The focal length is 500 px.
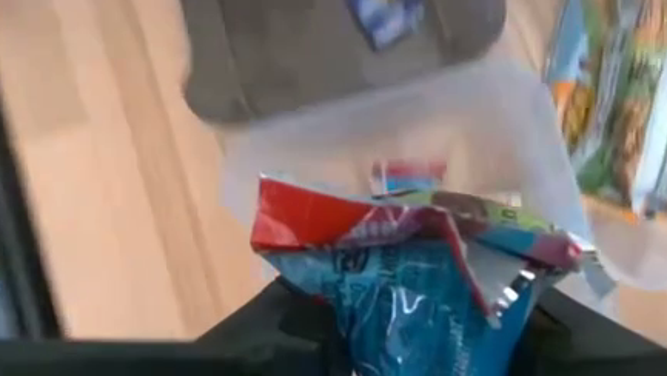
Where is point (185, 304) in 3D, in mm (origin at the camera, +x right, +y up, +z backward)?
(-81, -64, -278)

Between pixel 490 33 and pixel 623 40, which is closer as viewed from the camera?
pixel 623 40

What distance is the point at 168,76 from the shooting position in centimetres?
28.3

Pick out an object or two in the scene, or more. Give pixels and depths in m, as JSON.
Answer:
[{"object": "green-and-tan bar", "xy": [621, 74], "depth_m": 0.235}, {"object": "blue granola bar", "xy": [418, 310], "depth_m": 0.066}]

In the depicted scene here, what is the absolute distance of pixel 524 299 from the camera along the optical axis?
64mm

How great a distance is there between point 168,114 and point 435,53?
154 millimetres

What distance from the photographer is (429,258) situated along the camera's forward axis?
0.219ft

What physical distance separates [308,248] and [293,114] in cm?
21.0

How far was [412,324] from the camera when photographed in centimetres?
6.6

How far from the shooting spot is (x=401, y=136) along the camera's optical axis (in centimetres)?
27.3

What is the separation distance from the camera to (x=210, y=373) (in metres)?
0.03

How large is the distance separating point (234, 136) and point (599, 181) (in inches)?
7.70

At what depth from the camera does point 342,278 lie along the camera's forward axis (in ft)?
0.24

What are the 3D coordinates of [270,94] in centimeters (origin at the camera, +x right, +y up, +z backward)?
(-3.5, 5.2, -27.5)

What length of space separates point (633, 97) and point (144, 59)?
0.854ft

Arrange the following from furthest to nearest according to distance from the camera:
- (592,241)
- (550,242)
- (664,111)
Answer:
(592,241)
(664,111)
(550,242)

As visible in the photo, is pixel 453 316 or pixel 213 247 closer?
pixel 453 316

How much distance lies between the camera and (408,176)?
0.886 feet
